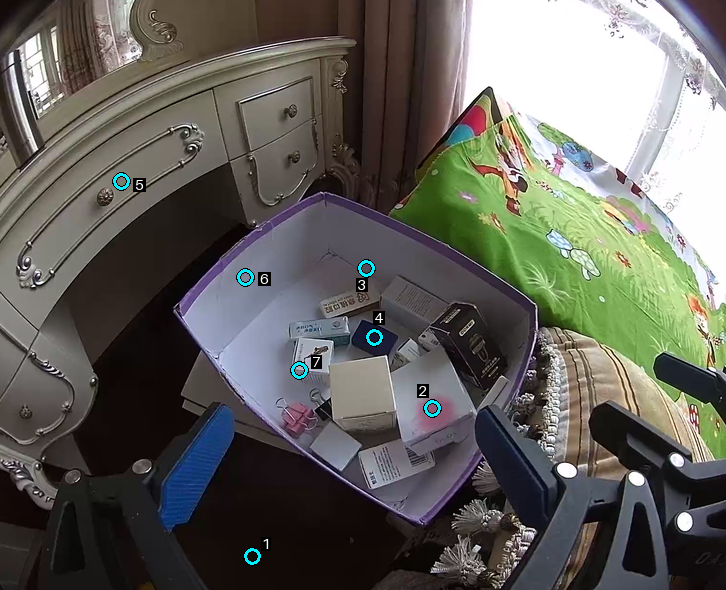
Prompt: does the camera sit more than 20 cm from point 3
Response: yes

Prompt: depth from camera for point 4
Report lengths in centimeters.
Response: 34.5

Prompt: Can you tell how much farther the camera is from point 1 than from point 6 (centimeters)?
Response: 17.9

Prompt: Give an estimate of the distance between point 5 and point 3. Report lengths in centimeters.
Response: 40.3

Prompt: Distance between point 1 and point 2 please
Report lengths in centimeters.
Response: 75.0

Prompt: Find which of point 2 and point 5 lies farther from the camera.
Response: point 5

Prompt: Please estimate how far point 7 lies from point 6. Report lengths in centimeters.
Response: 13.1

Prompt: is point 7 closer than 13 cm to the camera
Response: no

